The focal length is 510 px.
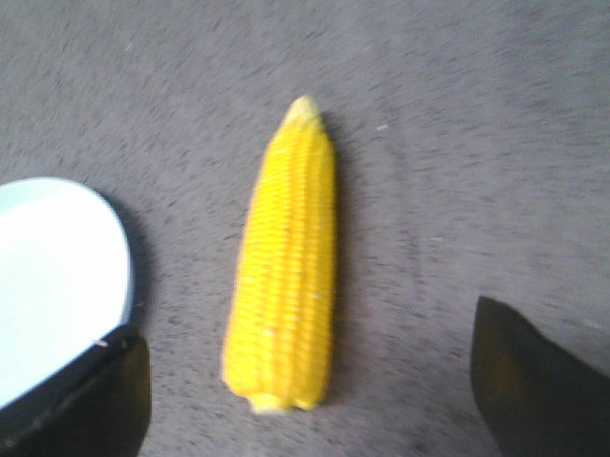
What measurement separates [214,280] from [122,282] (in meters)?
0.053

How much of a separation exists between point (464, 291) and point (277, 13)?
10.79 inches

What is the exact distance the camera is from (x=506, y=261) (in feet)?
0.887

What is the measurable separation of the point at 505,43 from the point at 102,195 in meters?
0.296

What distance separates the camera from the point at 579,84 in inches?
12.27

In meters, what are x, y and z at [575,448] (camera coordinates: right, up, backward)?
(0.041, -0.033, -0.079)

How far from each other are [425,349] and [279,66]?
0.235 m

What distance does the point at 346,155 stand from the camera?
0.328 metres

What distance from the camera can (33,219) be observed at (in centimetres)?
35.8

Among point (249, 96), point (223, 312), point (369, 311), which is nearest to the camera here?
point (369, 311)

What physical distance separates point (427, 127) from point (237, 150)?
12.9 cm

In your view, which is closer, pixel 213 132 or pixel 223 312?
pixel 223 312

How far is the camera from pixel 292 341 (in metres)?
0.231

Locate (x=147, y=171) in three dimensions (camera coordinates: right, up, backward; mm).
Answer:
(-113, 41, -364)

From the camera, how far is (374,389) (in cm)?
25.6

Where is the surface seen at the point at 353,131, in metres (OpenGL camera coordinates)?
(0.032, 0.064, -0.336)

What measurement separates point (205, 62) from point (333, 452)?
0.989ft

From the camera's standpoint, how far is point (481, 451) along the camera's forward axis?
0.762ft

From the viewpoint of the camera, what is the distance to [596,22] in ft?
1.090

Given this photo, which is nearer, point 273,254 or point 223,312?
point 273,254

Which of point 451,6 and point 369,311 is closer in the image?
point 369,311

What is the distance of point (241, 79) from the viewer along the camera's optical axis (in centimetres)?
38.6

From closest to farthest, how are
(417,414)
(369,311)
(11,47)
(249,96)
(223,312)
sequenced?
(417,414) → (369,311) → (223,312) → (249,96) → (11,47)
